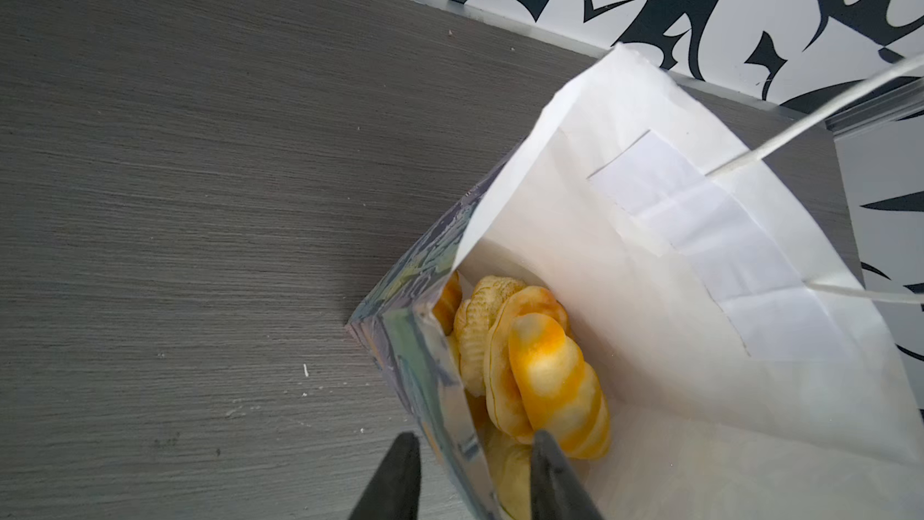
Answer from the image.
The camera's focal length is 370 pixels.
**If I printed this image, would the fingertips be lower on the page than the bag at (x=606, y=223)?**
Yes.

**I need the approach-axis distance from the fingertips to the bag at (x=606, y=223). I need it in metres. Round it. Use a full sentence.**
The forward offset of the bag at (x=606, y=223) from the gripper's fingertips along the tool axis is 0.10 metres.

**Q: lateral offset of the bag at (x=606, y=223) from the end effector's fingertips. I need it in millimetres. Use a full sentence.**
The side offset from the fingertips to the bag at (x=606, y=223) works out to 70 millimetres to the right.

